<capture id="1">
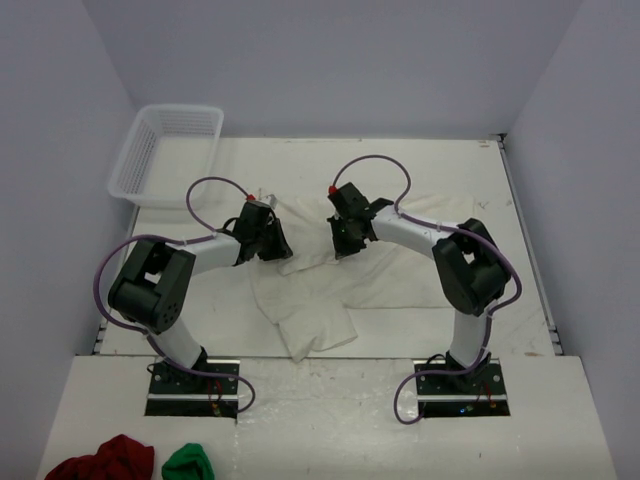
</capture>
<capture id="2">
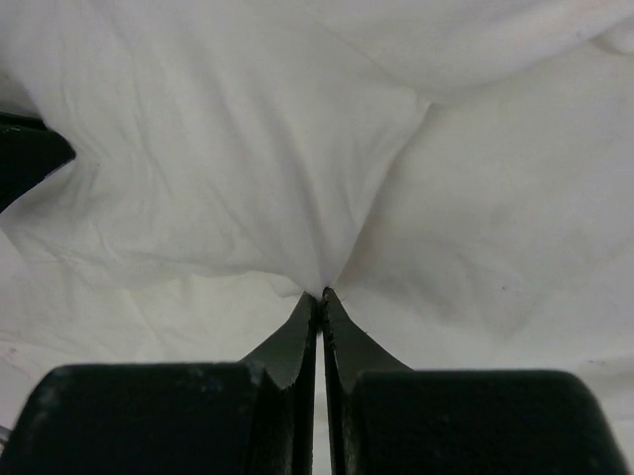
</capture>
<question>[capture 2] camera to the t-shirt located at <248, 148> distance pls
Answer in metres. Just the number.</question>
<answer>0.141</answer>
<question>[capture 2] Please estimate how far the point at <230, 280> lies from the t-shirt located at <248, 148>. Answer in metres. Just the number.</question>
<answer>0.064</answer>
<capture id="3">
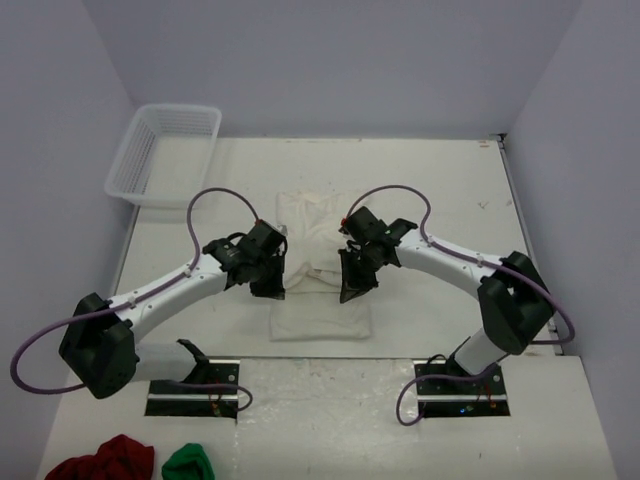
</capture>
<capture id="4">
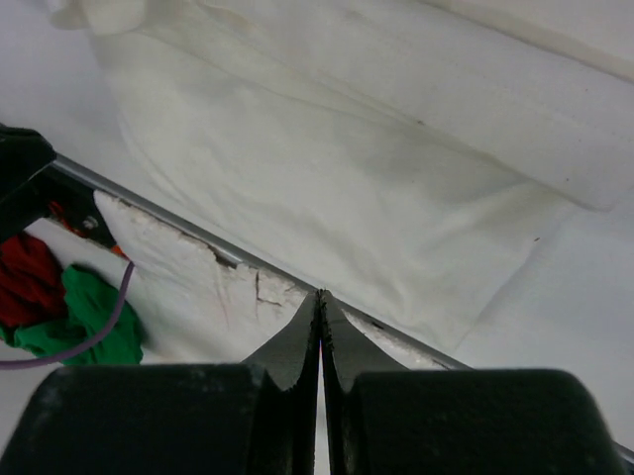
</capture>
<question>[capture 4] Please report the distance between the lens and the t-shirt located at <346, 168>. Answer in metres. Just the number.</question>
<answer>0.177</answer>
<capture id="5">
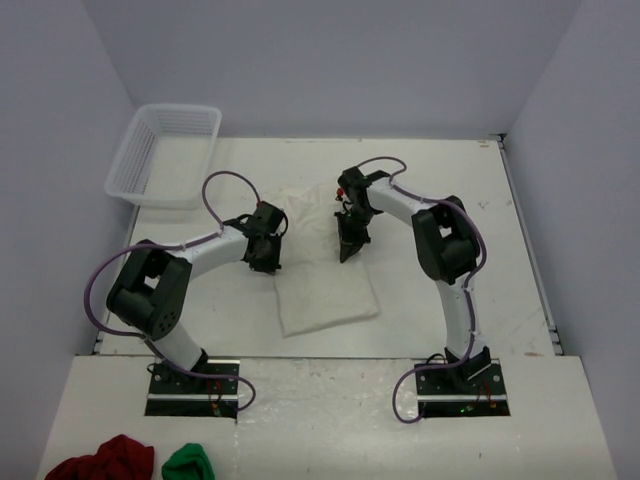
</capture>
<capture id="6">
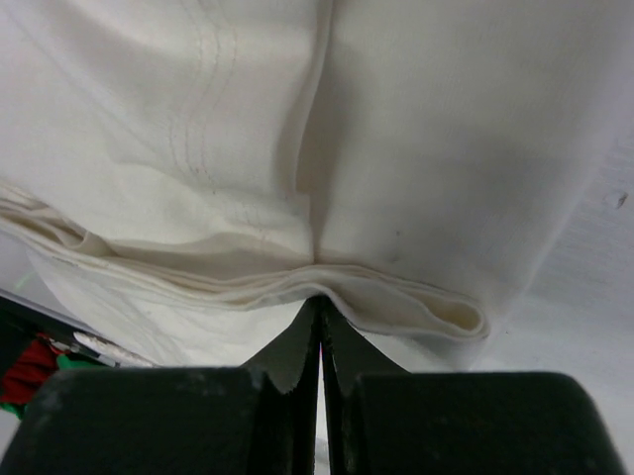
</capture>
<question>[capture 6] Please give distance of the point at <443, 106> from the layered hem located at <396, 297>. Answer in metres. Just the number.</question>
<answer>0.060</answer>
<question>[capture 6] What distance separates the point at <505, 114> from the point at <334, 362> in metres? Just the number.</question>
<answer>0.059</answer>
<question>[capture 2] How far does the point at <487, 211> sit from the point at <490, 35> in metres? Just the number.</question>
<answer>0.056</answer>
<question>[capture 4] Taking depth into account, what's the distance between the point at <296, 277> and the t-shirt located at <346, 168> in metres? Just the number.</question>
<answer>0.131</answer>
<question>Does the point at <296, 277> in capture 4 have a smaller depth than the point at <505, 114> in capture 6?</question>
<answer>no</answer>
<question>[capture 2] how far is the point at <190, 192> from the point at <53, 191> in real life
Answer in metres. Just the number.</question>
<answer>0.066</answer>
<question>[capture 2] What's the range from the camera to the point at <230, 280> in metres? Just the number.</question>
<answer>0.176</answer>
